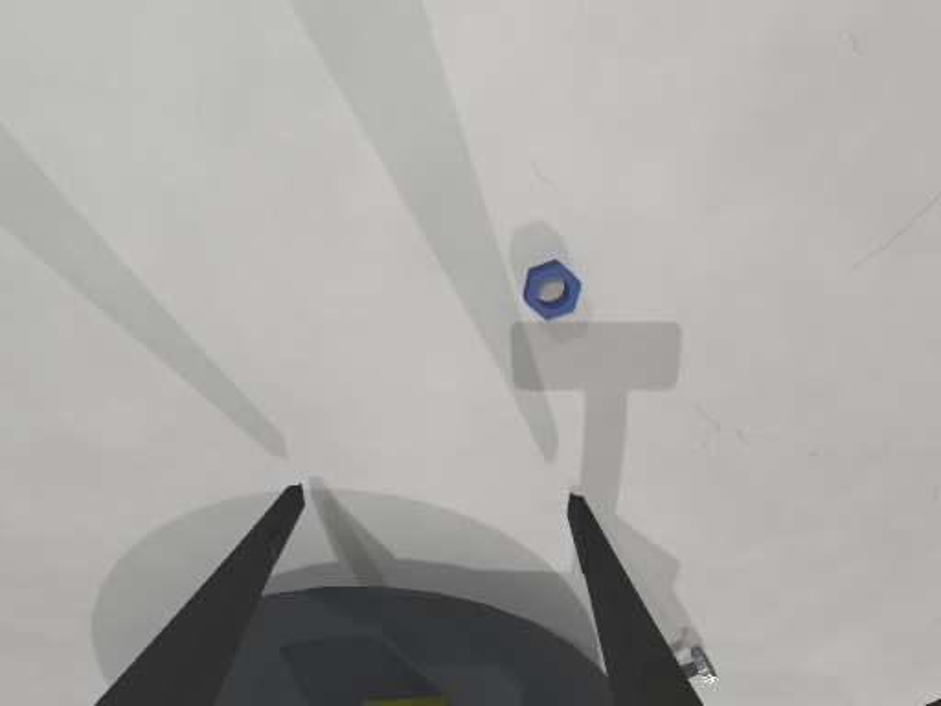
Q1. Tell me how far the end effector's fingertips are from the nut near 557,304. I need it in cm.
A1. Distance from the fingertips to the nut near 557,304: 8.7 centimeters.

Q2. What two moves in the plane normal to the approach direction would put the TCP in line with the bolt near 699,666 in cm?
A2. The gripper is lined up with the bolt near 699,666 once it moves 12.5 centimeters to the right and 10.7 centimeters down.

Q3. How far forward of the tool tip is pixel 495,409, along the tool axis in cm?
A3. The axial distance from the jaws to pixel 495,409 is 1.1 centimeters.

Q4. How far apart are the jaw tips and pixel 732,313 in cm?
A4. The separation between the fingertips and pixel 732,313 measures 12.6 centimeters.

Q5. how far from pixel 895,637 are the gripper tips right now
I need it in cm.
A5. The distance separating pixel 895,637 from the fingertips is 25.1 centimeters.

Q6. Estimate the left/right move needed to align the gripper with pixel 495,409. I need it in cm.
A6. The left/right displacement of pixel 495,409 relative to the tool tip is 2.2 centimeters to the right.

